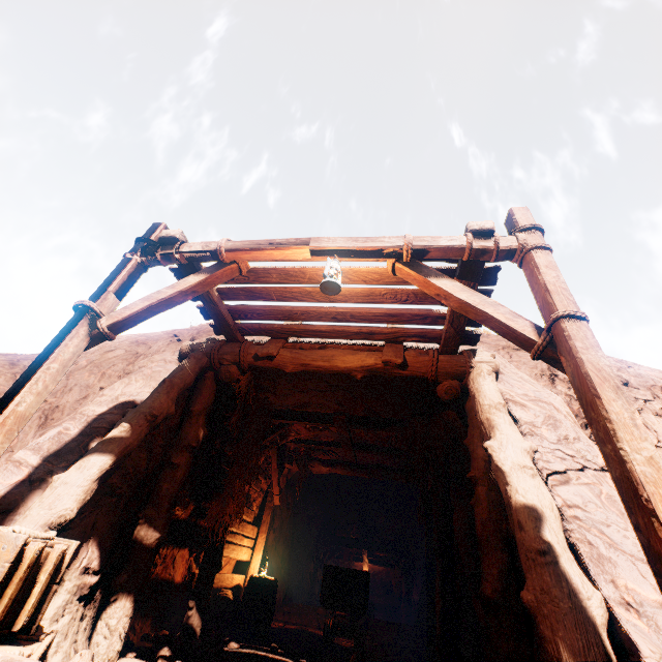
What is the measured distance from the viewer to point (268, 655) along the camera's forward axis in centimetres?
527

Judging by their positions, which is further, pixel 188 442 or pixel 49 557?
pixel 188 442

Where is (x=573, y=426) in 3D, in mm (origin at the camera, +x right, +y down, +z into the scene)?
(3209, 1266, 4379)

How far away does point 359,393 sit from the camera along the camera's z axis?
673 centimetres

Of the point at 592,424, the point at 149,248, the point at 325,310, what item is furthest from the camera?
the point at 325,310

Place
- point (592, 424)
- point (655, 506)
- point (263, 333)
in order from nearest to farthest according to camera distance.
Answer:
point (655, 506), point (592, 424), point (263, 333)

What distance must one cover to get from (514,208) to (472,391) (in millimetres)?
2487

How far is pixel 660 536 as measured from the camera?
189 cm

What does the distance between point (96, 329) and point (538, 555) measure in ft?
16.0

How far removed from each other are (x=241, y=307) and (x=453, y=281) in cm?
342

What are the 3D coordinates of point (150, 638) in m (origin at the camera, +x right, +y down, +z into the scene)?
(-2.91, 4.96, 5.34)

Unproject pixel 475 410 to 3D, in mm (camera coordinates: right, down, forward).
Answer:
(1962, 1076, 4500)

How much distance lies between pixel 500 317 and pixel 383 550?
1608cm

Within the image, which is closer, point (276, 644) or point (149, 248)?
point (149, 248)

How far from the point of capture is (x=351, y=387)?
6.55m

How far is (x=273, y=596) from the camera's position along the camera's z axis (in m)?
6.89

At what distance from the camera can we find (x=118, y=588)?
4.20m

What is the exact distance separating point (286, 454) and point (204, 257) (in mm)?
6985

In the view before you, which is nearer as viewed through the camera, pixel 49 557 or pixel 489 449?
pixel 49 557

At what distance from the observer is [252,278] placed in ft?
16.0

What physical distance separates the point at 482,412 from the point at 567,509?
1.41 m

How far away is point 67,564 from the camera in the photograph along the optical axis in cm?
268

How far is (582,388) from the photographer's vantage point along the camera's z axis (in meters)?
2.53
